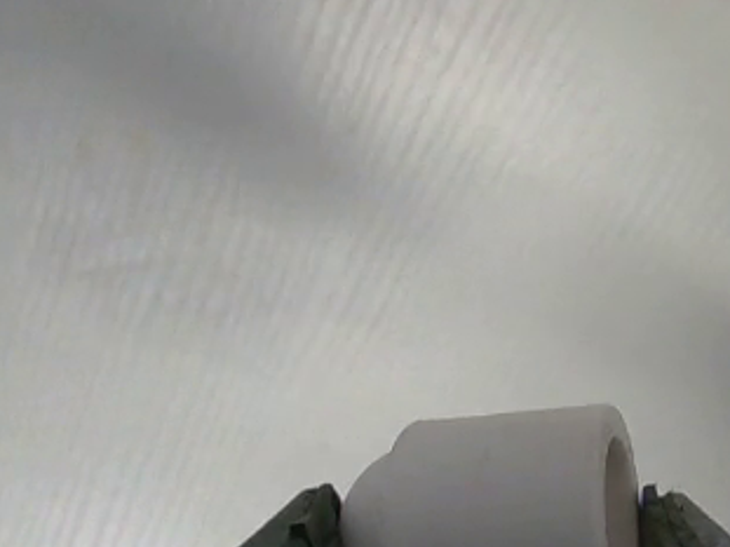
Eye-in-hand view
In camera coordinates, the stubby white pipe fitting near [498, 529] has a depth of 4.7 in.
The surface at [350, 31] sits 8.7 in from the camera.
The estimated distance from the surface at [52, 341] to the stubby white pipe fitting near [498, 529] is 5.9 in.
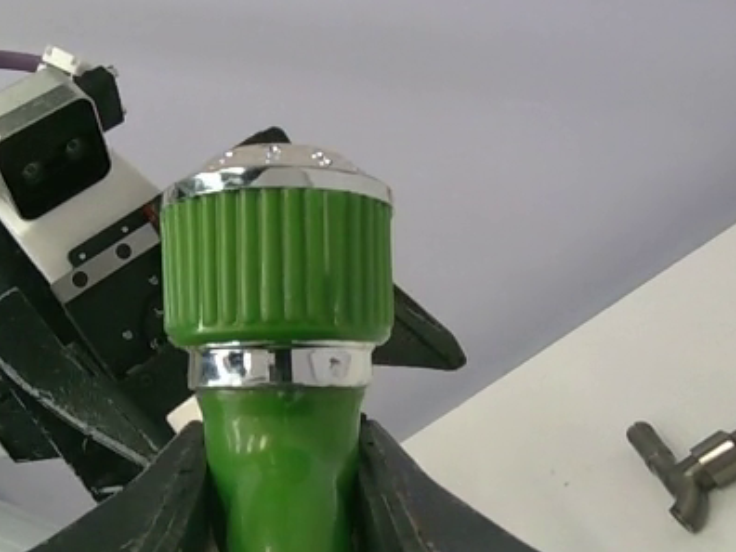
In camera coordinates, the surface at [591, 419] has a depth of 24.3 in.
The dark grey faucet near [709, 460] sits 19.0 in from the camera.
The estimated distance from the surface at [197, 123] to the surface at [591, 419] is 17.8 in.
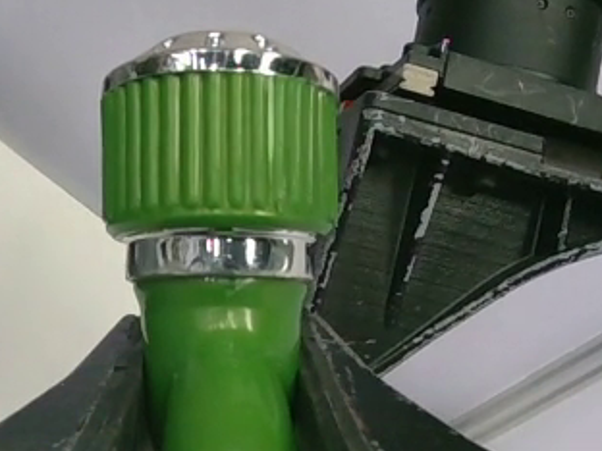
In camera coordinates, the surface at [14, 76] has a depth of 26.3 in.
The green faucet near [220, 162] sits 3.9 in from the camera.
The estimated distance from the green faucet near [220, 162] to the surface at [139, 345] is 1.6 in.
